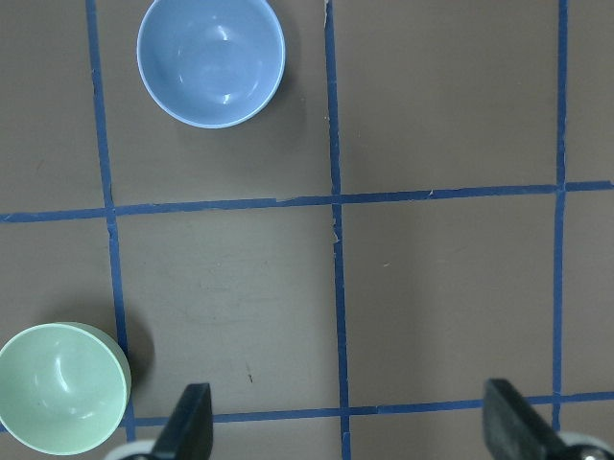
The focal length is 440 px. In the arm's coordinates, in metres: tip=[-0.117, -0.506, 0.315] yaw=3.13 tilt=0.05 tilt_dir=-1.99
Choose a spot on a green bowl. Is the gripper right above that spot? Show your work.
Green bowl: pixel (64, 371)
Spot straight below the gripper: (317, 265)
Offset right in the image ≈ -0.278 m
Offset up in the image ≈ -0.108 m
Image right, in the arm's axes = (cos(yaw), sin(yaw)) = (cos(3.13), sin(3.13)) = (-1.000, 0.012)
Image up, in the arm's axes = (-sin(yaw), cos(yaw)) = (-0.012, -1.000)
Move = offset right × image right + offset up × image up = -0.278 × (-1.000, 0.012) + (-0.108) × (-0.012, -1.000) = (0.279, 0.105) m
New position = tip + move = (-0.117, -0.506) + (0.279, 0.105) = (0.162, -0.401) m
Length of the move = √(0.279² + 0.105²) = 0.298 m
Lined up (within 0.02 m)? 0.298 ≥ 0.02, so no
